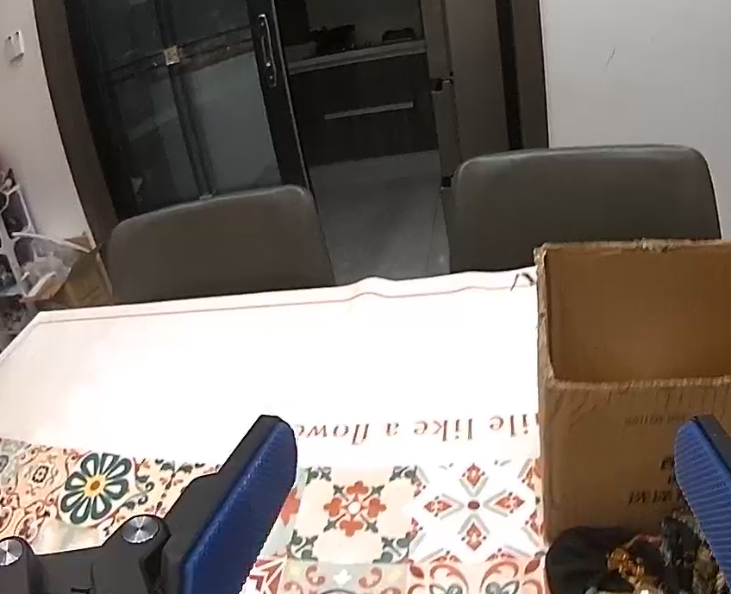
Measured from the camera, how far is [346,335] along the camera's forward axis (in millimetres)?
592

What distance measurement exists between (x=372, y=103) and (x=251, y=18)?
197.3cm

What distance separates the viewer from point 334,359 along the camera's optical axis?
560mm

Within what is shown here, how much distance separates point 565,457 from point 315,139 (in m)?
3.405

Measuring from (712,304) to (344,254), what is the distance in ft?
7.007

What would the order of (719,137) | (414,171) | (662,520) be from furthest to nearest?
(414,171), (719,137), (662,520)

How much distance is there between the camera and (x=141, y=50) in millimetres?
1499

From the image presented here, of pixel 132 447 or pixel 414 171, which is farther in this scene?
pixel 414 171

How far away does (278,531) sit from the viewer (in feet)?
1.260

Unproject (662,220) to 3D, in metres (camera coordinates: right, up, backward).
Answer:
(0.394, 0.103, -0.625)

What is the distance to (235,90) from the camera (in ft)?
5.015

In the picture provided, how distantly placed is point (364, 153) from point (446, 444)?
3.190 meters

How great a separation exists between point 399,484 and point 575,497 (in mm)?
155

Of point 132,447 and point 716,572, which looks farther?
point 132,447

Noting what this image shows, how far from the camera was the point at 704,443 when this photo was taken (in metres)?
0.088

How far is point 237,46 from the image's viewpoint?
144.6cm

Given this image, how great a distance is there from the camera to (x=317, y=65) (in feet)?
10.433

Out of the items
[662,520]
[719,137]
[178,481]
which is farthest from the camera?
[719,137]

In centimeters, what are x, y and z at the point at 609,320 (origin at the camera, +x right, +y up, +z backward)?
(18.2, -1.9, -36.9)

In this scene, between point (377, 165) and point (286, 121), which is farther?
point (377, 165)

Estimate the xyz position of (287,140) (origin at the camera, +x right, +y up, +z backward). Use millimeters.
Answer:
(-250, 468, -1555)

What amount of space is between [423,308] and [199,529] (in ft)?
1.757

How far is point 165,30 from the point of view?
57.21 inches
